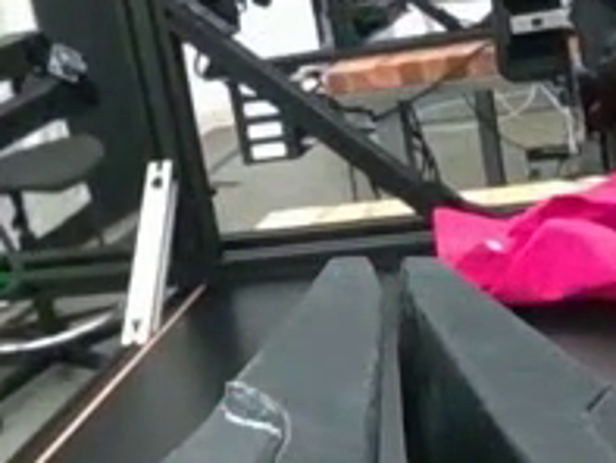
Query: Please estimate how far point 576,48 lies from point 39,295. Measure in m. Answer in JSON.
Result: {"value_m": 0.539}
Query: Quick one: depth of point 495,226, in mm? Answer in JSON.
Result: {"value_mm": 698}
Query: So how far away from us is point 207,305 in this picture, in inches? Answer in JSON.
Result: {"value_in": 31.3}
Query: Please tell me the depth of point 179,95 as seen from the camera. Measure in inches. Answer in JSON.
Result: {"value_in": 31.4}
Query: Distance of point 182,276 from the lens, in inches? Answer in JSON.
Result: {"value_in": 33.1}
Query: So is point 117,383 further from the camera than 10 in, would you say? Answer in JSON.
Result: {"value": true}
